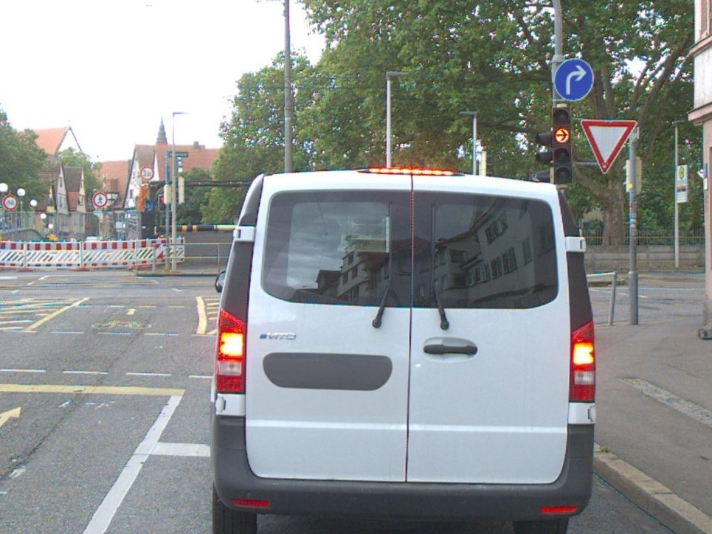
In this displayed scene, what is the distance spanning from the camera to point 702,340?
17.1 metres

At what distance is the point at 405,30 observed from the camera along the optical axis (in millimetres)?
42643

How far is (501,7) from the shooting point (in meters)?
44.4

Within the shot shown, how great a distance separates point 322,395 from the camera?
5.41 m

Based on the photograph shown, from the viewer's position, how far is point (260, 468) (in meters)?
5.29

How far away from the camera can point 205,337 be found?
1768 centimetres

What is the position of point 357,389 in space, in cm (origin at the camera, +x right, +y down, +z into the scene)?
(1, 53, 541)

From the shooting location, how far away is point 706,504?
6.91m

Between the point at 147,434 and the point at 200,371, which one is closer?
the point at 147,434

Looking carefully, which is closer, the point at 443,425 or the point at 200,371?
the point at 443,425

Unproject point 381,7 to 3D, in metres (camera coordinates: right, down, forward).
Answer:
(0.92, -9.01, 43.39)

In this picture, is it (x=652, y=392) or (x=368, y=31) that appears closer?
(x=652, y=392)

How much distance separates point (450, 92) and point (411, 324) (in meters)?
37.3

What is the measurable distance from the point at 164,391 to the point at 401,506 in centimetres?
698

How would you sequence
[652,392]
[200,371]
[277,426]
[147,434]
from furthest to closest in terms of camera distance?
[200,371] > [652,392] > [147,434] > [277,426]

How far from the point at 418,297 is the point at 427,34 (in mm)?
37579

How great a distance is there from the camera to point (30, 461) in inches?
331

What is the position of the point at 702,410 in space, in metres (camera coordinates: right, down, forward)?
(3.18, 1.25, 10.98)

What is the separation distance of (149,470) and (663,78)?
1639 inches

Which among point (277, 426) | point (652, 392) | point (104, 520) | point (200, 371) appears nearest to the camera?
point (277, 426)

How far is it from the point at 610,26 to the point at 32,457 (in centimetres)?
3702

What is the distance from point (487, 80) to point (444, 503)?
125 feet

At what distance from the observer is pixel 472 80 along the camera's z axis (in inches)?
1664
